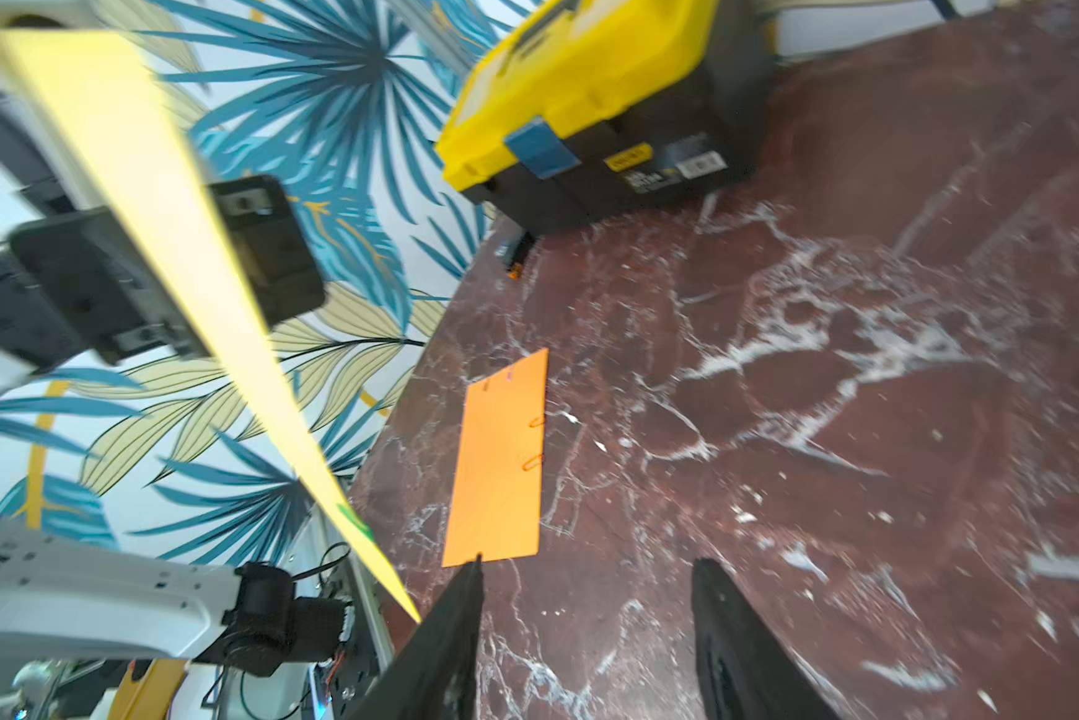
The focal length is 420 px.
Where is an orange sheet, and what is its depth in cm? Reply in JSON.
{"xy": [493, 527], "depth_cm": 43.8}
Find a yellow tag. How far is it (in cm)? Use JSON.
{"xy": [629, 157], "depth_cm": 40.9}
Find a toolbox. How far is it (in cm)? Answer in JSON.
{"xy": [609, 113], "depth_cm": 35.4}
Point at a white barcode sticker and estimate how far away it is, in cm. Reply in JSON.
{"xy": [708, 163], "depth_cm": 38.8}
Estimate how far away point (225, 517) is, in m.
0.702
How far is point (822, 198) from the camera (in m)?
0.342
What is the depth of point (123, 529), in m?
0.625
